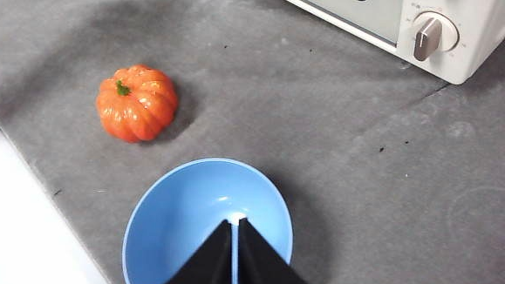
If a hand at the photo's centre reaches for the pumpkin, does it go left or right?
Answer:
left
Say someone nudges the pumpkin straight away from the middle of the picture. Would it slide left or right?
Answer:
left
